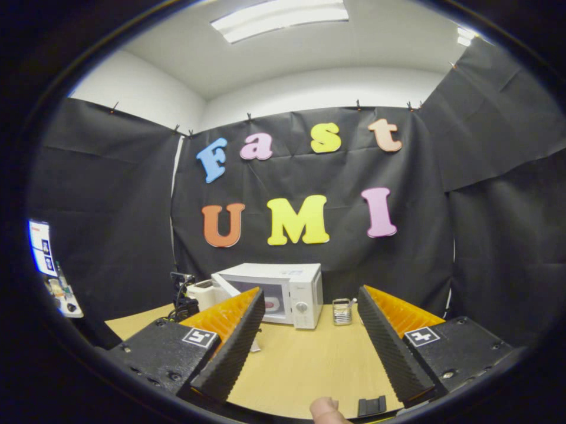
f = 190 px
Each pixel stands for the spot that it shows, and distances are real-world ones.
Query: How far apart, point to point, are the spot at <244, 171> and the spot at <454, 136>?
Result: roughly 1305 mm
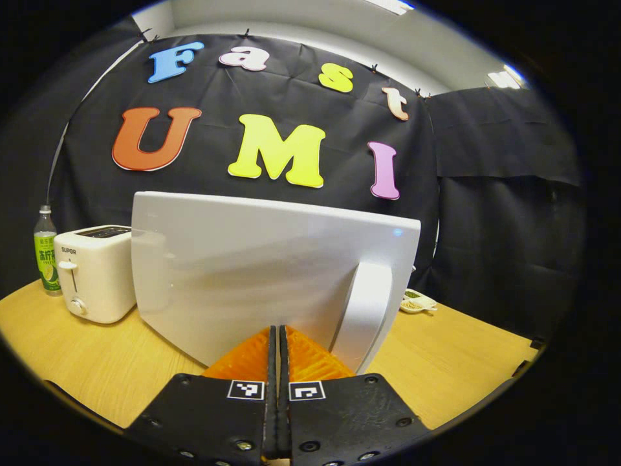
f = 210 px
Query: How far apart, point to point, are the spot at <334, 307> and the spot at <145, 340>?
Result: roughly 283 mm
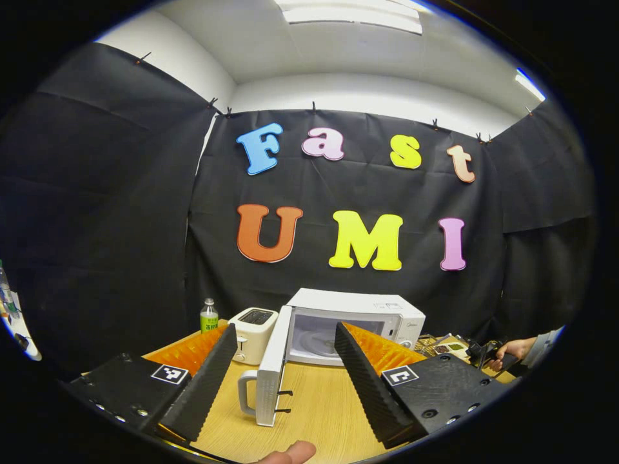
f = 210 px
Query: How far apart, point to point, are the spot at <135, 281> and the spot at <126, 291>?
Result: roughly 69 mm
